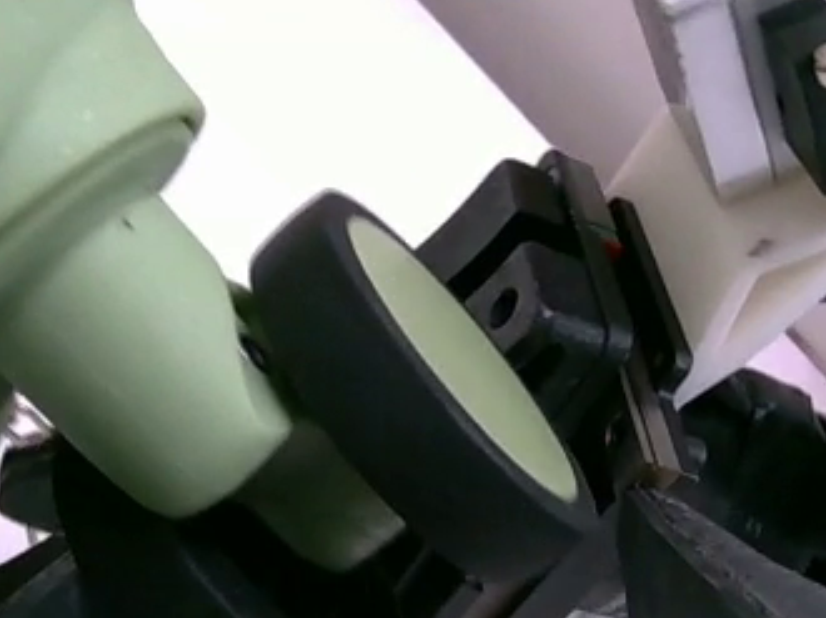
Give me the fingertip distance to the spinner wheel at (439, 409). [cm] Number only.

4.4

